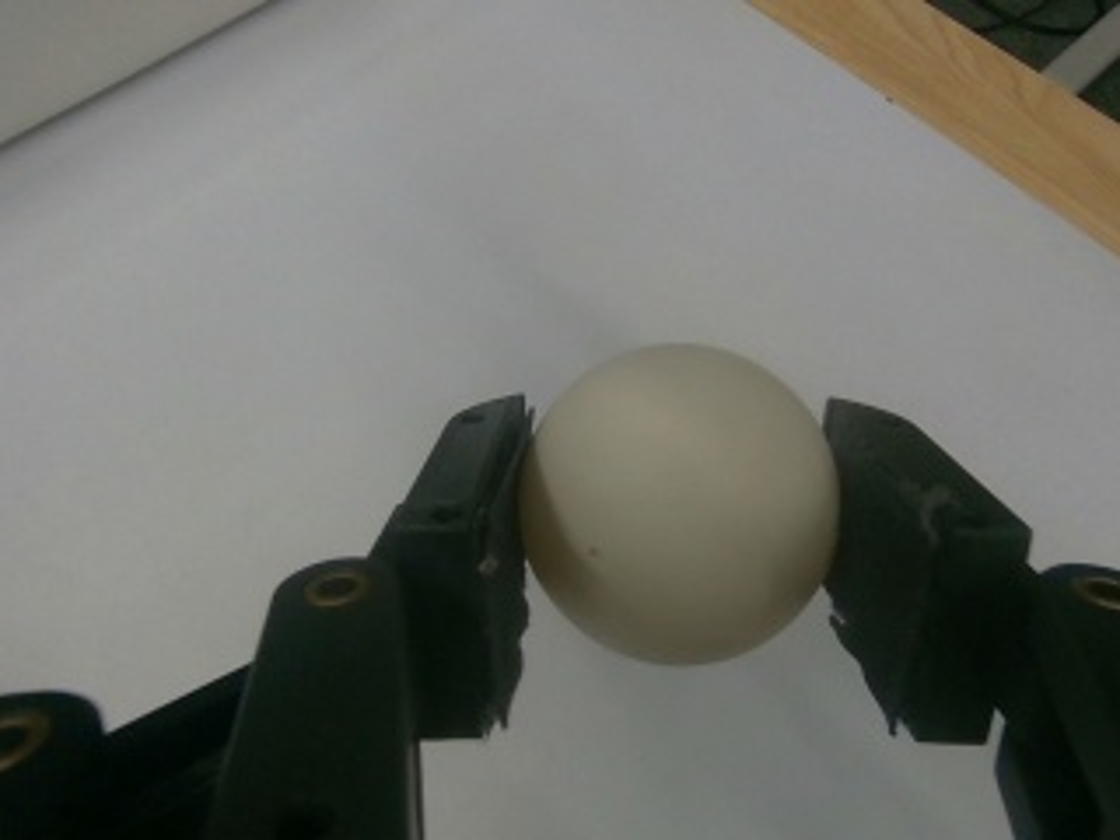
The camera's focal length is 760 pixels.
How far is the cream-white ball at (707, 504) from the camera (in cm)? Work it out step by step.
Physical span: about 3.8 cm
Edges: (523, 504), (838, 504)
Span in the image = 838 - 523 = 315 px
Depth = focal length * physical span / span in the image = 760 * 3.8 / 315 = 9.2 cm
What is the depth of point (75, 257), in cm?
27.5
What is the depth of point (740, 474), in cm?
8.6
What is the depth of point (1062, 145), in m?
0.36
